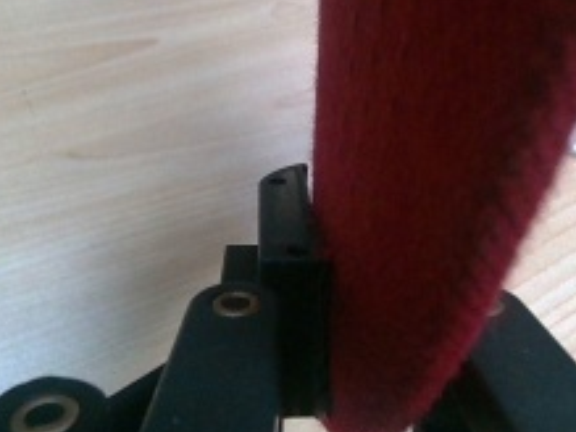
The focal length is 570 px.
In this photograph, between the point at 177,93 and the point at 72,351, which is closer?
the point at 72,351

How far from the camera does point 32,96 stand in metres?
0.224

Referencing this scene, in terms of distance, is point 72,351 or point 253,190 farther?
point 253,190

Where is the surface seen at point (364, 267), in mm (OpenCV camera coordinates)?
(10, 7, 74)

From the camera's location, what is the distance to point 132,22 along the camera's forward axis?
260 mm

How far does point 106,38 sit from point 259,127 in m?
0.081

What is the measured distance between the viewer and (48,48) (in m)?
0.239

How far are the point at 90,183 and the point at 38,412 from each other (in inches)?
6.30

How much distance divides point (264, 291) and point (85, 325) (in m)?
0.122

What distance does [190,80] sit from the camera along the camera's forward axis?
0.248 metres

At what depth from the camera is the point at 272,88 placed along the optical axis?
10.10 inches

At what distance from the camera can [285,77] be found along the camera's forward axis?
0.860ft

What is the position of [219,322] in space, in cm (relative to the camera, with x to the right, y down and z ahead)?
(-0.9, 1.3, 7.2)

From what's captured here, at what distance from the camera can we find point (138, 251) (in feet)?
0.652

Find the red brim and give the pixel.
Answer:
(464,143)

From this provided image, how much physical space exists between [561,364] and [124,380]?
139 mm

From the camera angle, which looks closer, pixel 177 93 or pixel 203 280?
pixel 203 280

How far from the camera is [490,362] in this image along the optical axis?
6.7cm
